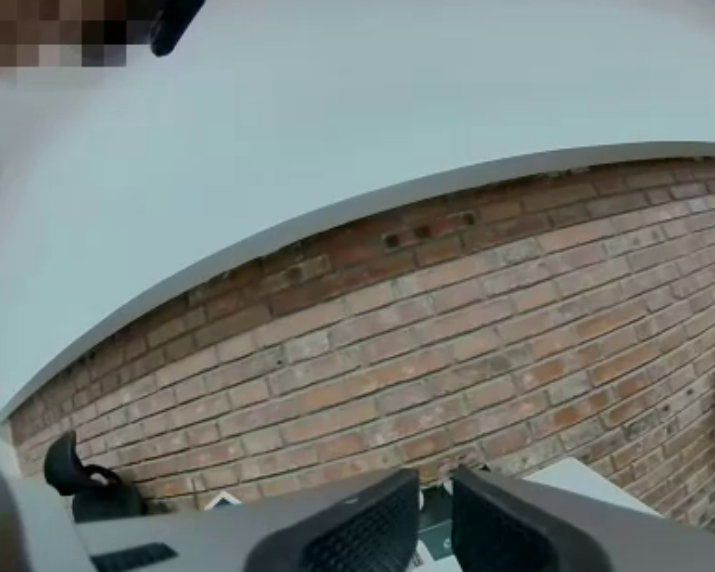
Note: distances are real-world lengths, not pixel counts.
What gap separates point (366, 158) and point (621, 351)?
0.76 metres

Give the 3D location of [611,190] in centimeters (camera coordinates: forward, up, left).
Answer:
(58.5, 31.5, -69.9)

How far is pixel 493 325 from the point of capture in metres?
0.58

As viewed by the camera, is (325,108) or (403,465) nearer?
(403,465)

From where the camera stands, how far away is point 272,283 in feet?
2.42

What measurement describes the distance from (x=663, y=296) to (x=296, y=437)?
105.7 cm

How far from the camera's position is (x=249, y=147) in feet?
2.20

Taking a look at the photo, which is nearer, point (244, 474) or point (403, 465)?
point (403, 465)

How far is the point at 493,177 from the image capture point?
59.5 cm

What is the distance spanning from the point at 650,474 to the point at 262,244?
1162mm

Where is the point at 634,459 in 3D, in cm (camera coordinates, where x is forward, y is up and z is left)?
(39.4, -43.5, -68.1)

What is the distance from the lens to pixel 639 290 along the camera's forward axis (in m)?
0.50

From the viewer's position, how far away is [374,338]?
2.102 ft

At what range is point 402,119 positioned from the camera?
0.60m

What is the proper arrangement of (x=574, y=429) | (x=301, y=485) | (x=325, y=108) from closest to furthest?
(x=574, y=429) → (x=301, y=485) → (x=325, y=108)

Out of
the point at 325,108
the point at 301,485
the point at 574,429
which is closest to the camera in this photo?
the point at 574,429

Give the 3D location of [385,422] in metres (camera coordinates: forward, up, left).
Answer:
(0.587, -0.306, -0.052)

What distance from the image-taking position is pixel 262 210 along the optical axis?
2.013 ft

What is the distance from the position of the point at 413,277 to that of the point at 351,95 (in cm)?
46.8

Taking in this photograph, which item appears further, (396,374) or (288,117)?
(288,117)

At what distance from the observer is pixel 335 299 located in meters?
0.69

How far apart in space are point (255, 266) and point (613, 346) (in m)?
0.95

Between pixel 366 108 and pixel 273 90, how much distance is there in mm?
283
